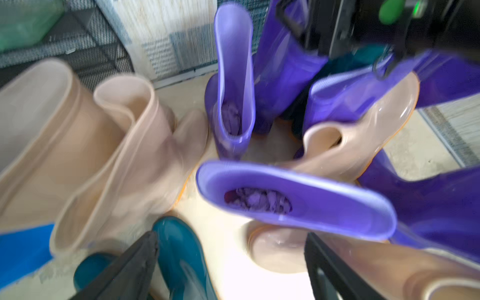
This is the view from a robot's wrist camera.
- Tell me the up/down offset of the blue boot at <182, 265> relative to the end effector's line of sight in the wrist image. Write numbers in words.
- nine inches down
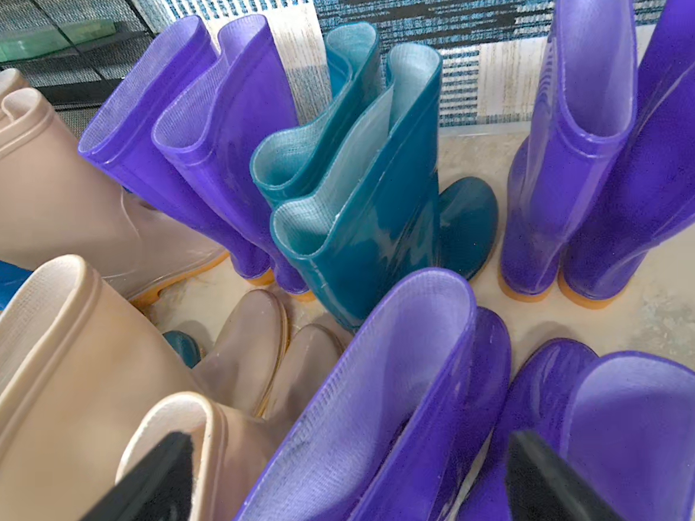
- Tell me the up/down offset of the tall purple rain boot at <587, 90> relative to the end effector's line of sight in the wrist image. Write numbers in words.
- two inches up
